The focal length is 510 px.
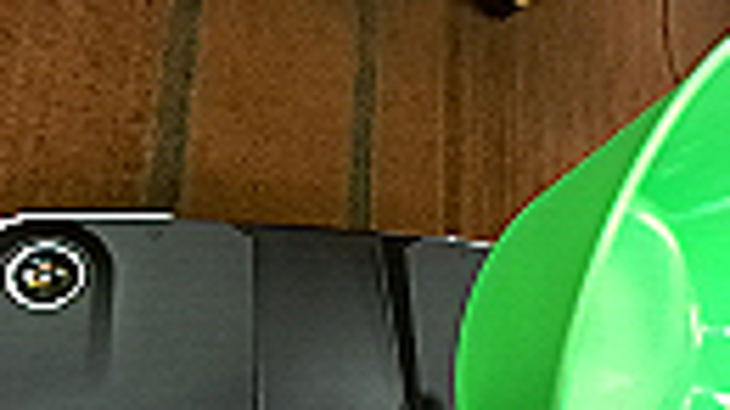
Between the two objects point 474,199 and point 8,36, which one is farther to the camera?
point 474,199

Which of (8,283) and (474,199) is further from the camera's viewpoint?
(474,199)

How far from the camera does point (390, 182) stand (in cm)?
97.0

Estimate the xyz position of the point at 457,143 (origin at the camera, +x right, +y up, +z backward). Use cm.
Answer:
(19.7, 13.1, -107.6)

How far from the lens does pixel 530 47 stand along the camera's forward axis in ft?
4.064

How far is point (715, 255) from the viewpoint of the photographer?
0.546 feet

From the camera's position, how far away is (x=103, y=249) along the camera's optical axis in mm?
456

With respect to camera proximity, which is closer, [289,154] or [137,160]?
[137,160]

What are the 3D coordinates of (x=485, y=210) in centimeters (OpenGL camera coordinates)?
(26.1, -1.2, -108.6)

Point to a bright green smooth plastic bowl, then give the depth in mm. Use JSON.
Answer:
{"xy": [715, 272], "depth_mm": 167}

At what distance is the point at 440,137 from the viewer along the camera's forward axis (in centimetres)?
105.3

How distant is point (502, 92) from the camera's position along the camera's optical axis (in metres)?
1.166

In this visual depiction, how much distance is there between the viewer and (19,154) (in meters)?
0.681

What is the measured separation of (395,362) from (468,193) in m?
0.567

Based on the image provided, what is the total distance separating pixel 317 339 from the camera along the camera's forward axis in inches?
21.07

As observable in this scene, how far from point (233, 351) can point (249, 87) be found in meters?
0.499

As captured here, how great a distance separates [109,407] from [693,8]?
2028mm

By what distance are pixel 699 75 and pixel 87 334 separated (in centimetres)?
46.7
